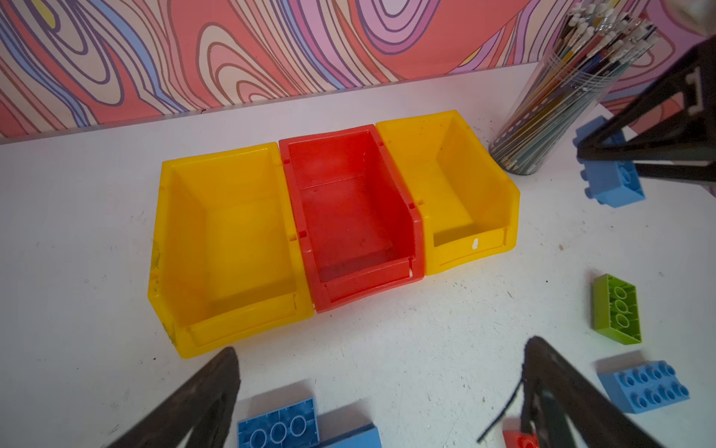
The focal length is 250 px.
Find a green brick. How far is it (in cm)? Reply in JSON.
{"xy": [615, 305], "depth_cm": 28.0}
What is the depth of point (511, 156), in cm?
38.5
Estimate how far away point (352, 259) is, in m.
0.30
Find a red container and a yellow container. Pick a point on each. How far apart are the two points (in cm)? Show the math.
Red container: pixel (359, 224), depth: about 33.0 cm
Yellow container: pixel (466, 195), depth: about 34.6 cm
Gap in the image plane: about 15.2 cm
Depth gap = 34.6 - 33.0 = 1.6 cm
Straight-line distance = sqrt(gap in the image plane^2 + depth gap^2) = sqrt(15.2^2 + 1.6^2) = 15.3 cm
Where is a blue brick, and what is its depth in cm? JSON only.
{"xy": [645, 388], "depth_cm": 24.4}
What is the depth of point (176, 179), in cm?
26.5
